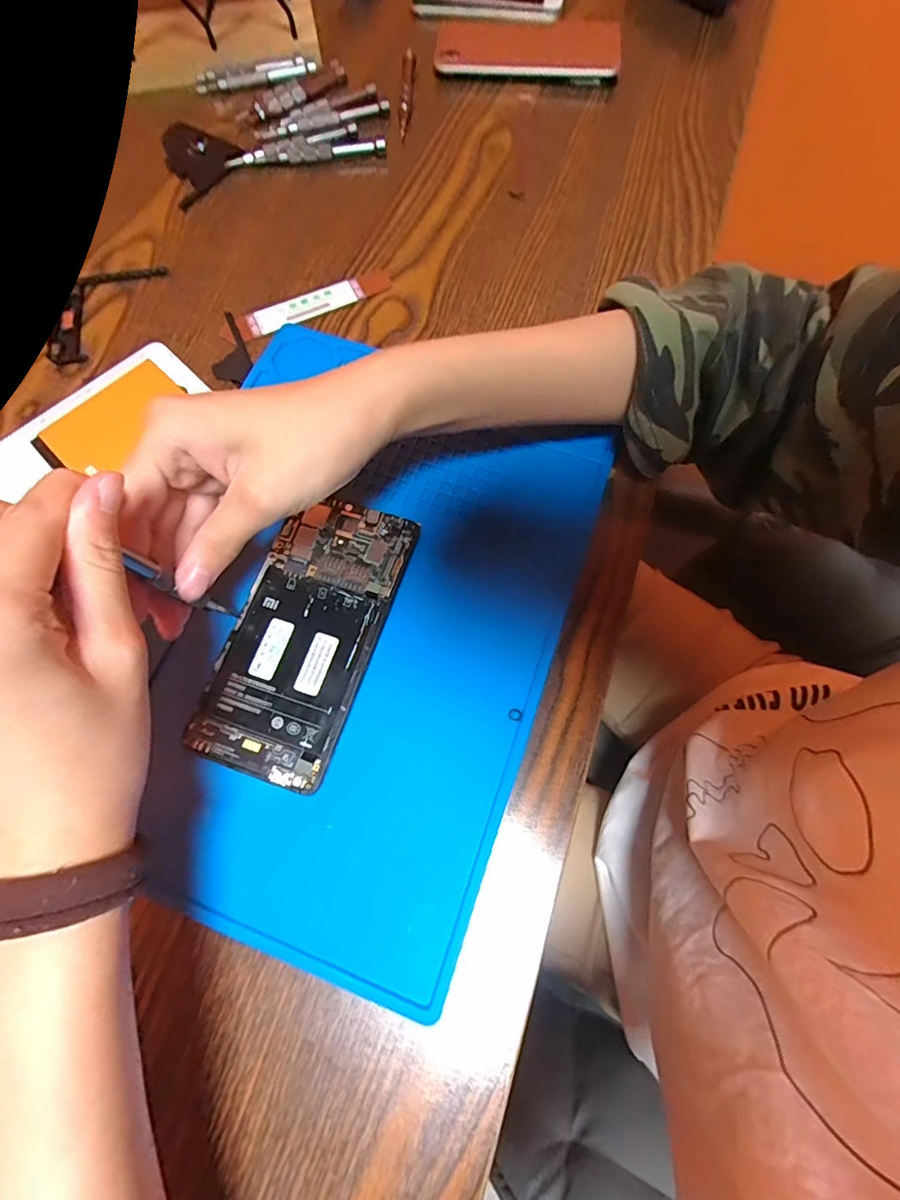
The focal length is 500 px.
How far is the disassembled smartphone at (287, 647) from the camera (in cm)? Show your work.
Opposite edges: (354, 503), (245, 774)
Actual size across the view ≈ 15.0 cm
Size in the image = √((354 - 245)² + (774 - 503)²) = 292 px
Depth = focal length · actual size / size in the image = 500 · 15.0 / 292 = 25.7 cm
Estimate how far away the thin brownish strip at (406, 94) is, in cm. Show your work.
Opposite edges: (411, 48), (402, 142)
Actual size across the view ≈ 7.7 cm
Size in the image = √((411 - 402)² + (142 - 48)²) = 94 px
Depth = focal length · actual size / size in the image = 500 · 7.7 / 94 = 41.0 cm
